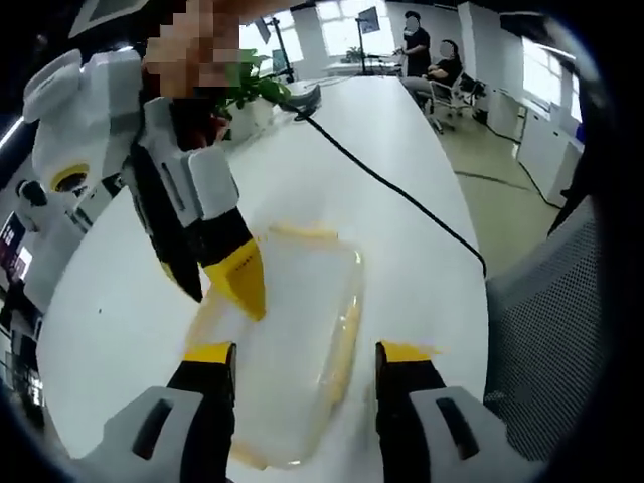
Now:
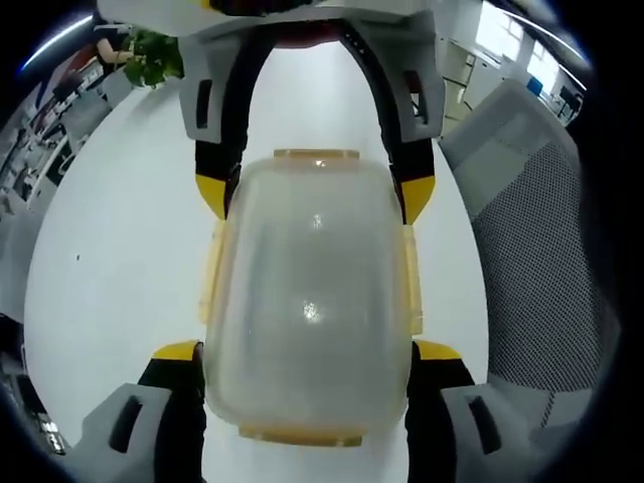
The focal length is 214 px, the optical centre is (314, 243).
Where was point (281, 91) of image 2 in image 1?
[314, 184]
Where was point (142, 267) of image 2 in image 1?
[150, 363]
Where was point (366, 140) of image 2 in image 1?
[395, 286]
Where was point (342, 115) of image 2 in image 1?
[376, 237]
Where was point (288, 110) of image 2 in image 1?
[314, 220]
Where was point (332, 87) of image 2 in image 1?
[374, 183]
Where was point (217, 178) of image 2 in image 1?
moved
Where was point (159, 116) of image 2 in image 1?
hidden
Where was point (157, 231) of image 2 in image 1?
[165, 338]
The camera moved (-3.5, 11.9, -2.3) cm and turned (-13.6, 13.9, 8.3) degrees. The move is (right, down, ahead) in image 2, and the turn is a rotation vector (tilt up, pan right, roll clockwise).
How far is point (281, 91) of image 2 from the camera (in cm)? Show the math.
In image 1: (314, 184)
Lens distortion: too large to triangulate
Depth ≈ 32.1 cm
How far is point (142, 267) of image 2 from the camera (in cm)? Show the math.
In image 1: (150, 363)
Lens distortion: too large to triangulate
Depth ≈ 18.4 cm
